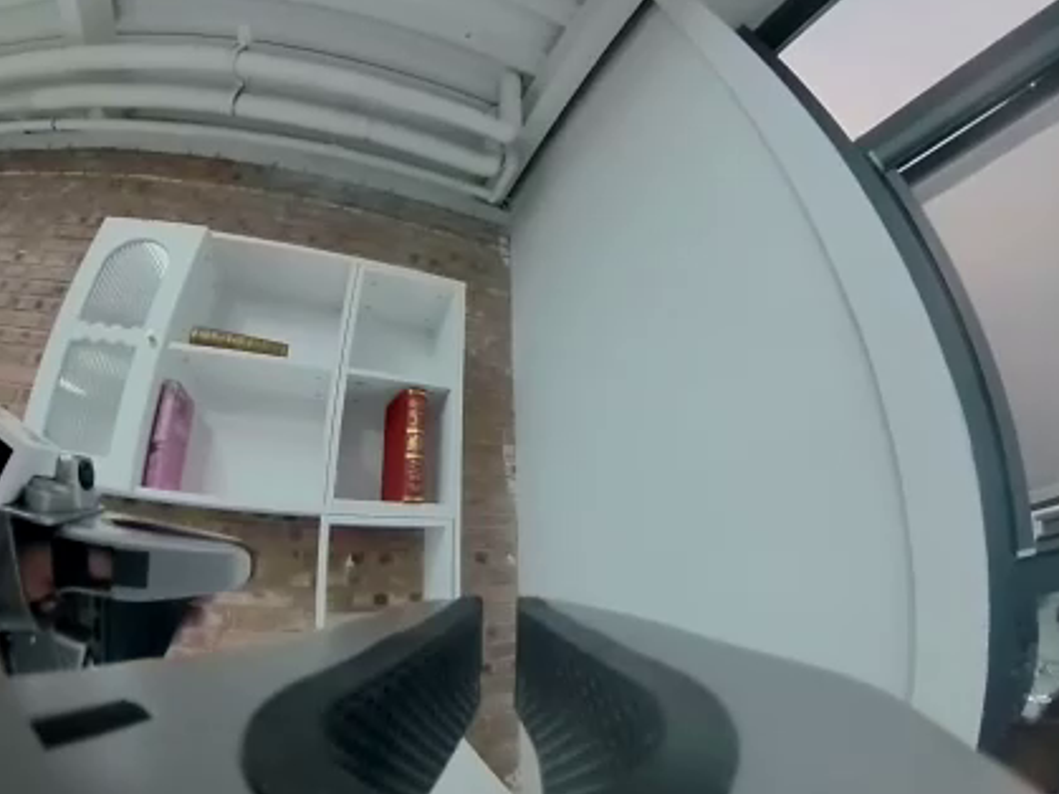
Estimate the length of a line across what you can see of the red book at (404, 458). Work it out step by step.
Physical size ≈ 26.3 cm
Edges: (404, 390), (404, 501)
Apparent size = 501 - 390 = 111 px
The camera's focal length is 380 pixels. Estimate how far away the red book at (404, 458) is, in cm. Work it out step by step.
Depth = focal length · physical size / apparent size = 380 · 26.3 / 111 = 90.0 cm
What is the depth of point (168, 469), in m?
0.665
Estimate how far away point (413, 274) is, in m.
0.977
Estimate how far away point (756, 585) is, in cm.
51.5
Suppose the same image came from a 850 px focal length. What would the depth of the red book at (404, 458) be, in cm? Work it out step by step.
Depth = focal length · physical size / apparent size = 850 · 26.3 / 111 = 201.4 cm
